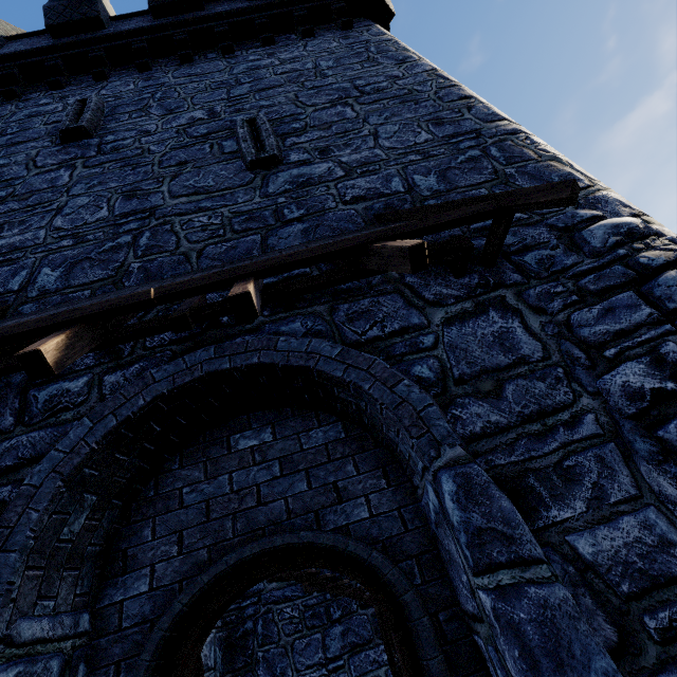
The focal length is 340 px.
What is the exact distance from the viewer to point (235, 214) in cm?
432

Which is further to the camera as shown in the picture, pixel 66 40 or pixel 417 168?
pixel 66 40

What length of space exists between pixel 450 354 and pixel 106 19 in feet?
41.2

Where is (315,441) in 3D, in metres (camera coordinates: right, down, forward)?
(-0.23, 1.04, 3.41)

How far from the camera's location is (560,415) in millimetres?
2486

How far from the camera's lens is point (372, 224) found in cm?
395

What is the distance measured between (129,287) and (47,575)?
8.23 ft

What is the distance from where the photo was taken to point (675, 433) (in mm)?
2230

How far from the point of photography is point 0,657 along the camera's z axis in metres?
1.98

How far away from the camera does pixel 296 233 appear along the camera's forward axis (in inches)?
157

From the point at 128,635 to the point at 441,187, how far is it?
5.35m

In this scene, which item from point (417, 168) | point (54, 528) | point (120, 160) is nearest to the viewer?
point (54, 528)

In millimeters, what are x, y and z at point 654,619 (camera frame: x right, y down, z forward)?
(1694, 1507, 1816)

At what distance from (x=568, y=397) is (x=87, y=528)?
154 inches

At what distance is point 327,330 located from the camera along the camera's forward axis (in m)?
3.13

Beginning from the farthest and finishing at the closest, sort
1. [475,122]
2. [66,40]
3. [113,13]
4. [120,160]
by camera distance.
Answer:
[113,13], [66,40], [120,160], [475,122]

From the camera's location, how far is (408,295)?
3.28m

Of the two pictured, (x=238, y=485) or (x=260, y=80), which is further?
(x=260, y=80)

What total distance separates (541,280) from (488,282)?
1.60ft

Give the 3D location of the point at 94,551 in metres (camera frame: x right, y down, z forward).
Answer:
(-2.02, 1.76, 2.80)

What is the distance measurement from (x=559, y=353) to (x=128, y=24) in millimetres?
12529

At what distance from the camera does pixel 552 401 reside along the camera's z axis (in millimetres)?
2551

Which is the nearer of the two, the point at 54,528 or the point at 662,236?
the point at 54,528
